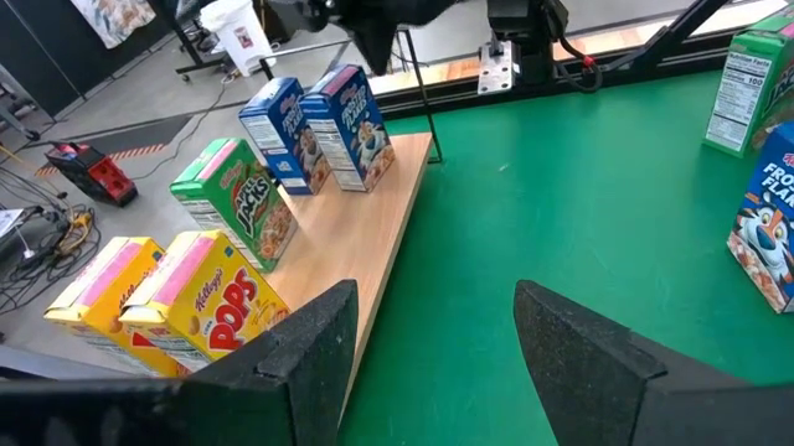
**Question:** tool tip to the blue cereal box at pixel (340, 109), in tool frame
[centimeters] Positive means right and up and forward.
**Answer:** [-7.2, 2.8, 32.2]

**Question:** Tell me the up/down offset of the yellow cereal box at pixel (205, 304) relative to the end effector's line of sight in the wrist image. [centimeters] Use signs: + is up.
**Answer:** -8.3

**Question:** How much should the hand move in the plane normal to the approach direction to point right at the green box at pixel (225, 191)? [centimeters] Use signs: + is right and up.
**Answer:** [-17.0, -3.8]

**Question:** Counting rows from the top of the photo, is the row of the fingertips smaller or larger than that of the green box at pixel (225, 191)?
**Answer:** larger

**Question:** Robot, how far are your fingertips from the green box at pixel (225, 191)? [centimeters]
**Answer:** 30.8

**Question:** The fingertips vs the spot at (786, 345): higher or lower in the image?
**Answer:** higher

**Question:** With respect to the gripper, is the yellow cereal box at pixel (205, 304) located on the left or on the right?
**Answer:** left

